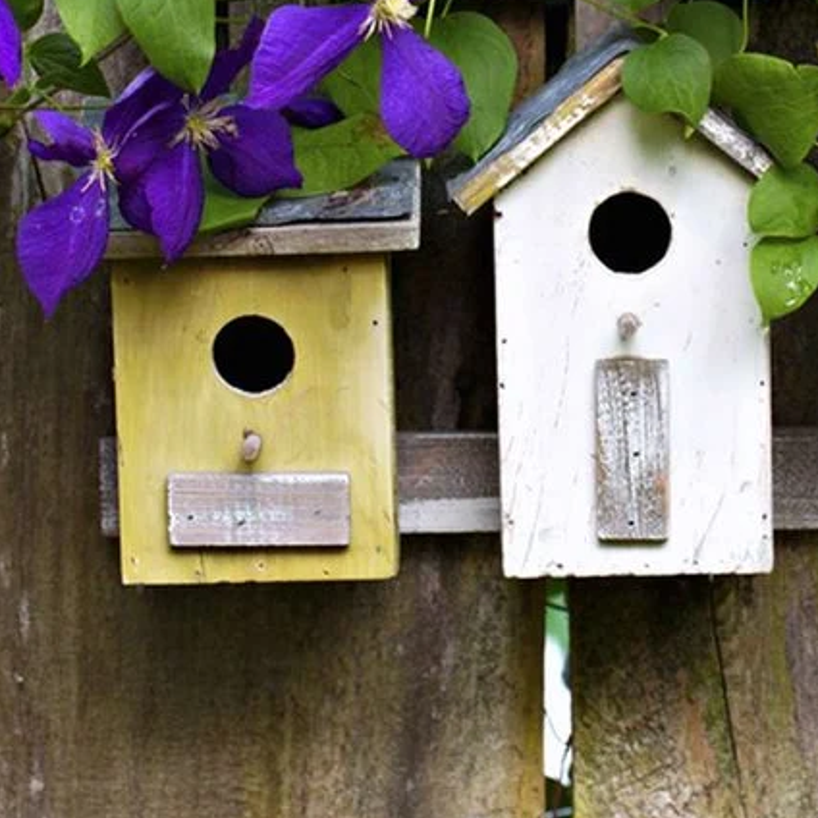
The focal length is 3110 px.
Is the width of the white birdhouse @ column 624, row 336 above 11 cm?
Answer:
nope
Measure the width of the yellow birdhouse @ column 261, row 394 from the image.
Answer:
Close to 9.0 cm.
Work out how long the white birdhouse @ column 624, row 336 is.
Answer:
It measures roughly 16.7 cm.
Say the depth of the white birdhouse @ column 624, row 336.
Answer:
98.4 cm from the camera.
